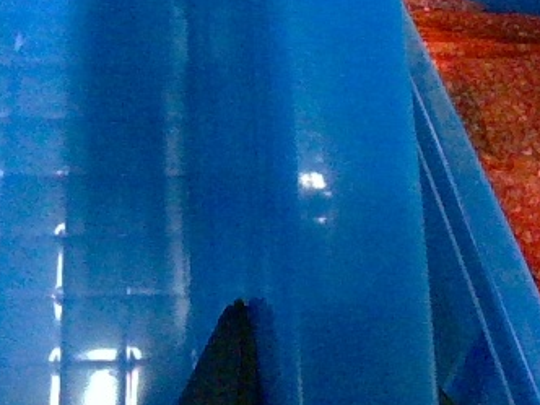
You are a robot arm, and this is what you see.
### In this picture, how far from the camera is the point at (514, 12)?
21.4 in.

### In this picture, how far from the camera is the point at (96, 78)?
9.3 in.

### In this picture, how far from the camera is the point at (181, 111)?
9.6 in.

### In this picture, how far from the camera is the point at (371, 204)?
2.8 in.

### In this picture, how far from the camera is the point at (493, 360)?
9.0 in.

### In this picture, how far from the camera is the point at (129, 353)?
8.3 in.

